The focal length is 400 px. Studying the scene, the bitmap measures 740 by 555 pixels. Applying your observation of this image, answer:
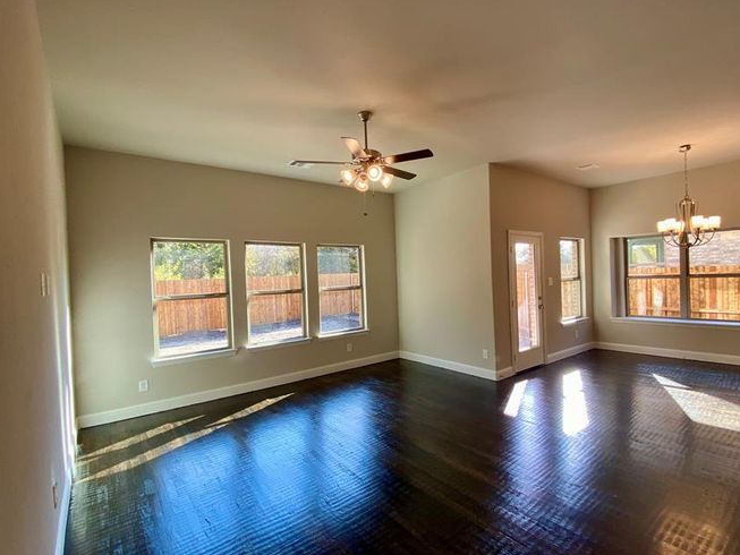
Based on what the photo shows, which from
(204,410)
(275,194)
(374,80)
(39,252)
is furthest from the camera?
(275,194)

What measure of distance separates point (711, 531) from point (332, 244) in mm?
5048

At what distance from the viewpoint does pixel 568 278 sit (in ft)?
21.3

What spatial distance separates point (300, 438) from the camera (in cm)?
367

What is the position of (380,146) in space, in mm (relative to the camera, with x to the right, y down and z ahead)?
(129, -1424, 4353)

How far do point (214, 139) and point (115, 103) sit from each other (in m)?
0.95

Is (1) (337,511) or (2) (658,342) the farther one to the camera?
(2) (658,342)

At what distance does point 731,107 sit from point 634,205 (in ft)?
10.2

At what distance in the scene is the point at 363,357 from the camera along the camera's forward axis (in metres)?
6.33

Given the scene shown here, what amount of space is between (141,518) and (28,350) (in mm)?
1494

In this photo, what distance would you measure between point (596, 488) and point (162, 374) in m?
4.43

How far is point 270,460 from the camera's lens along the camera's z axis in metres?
3.28

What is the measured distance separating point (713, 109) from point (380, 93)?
304cm

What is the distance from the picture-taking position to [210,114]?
3.53 m

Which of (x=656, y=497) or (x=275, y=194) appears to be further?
(x=275, y=194)

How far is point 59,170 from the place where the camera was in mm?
3742

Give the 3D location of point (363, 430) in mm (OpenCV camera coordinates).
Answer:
(-49, 1451, 3756)

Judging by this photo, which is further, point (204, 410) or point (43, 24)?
point (204, 410)

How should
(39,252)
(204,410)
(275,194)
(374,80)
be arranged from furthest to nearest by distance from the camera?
(275,194)
(204,410)
(374,80)
(39,252)

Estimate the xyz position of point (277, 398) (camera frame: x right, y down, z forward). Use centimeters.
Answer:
(-110, 146, 489)

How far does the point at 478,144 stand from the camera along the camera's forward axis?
4315mm

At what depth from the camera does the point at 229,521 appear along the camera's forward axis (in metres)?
2.51

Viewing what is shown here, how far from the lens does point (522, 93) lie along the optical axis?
3095 mm
